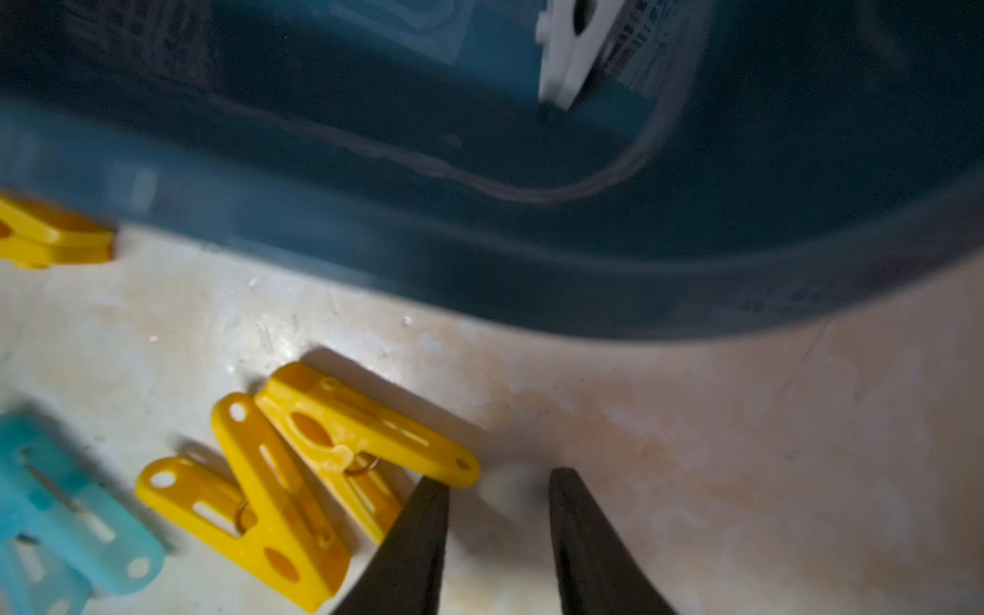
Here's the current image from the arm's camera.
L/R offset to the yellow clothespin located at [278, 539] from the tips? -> Left: 5.5 cm.
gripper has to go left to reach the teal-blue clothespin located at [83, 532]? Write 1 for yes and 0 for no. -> 1
